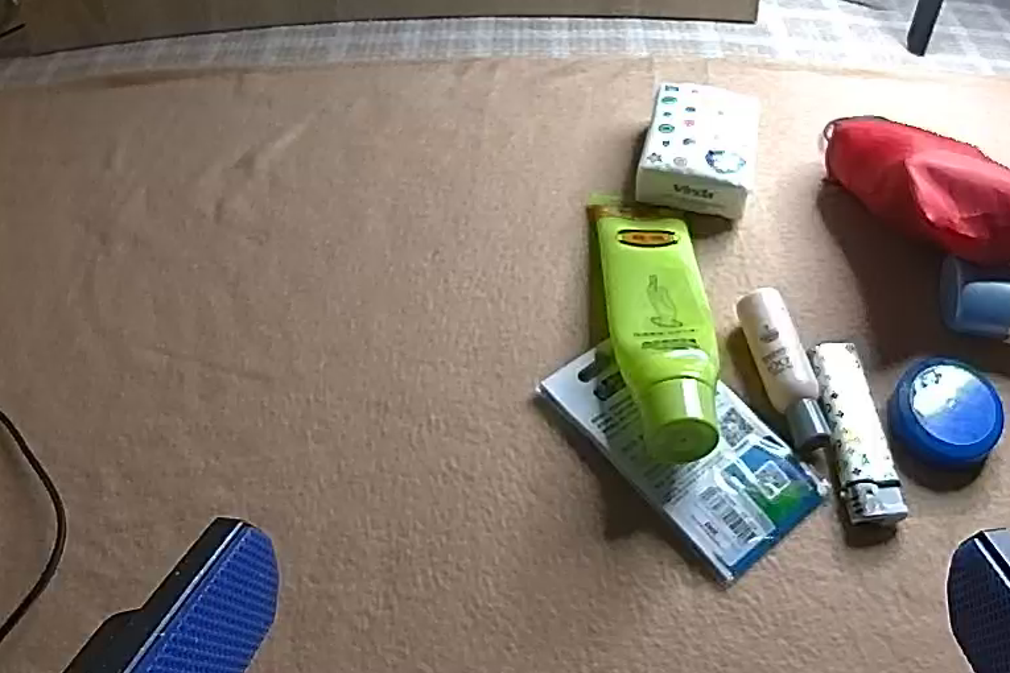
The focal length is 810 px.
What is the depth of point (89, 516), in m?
0.270
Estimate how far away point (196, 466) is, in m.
0.290
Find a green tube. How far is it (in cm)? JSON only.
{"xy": [664, 343], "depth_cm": 30.3}
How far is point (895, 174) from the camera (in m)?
0.341
